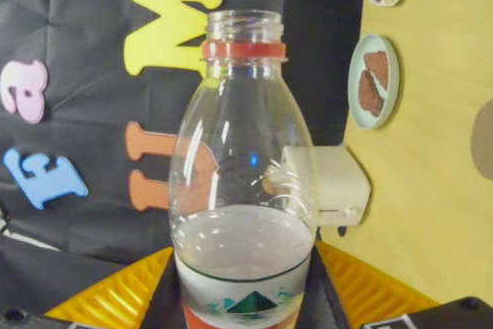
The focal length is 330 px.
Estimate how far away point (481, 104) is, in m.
0.32
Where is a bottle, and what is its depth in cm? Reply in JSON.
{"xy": [243, 196], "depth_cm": 10.5}
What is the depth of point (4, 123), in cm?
104.8
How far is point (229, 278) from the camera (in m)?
0.10
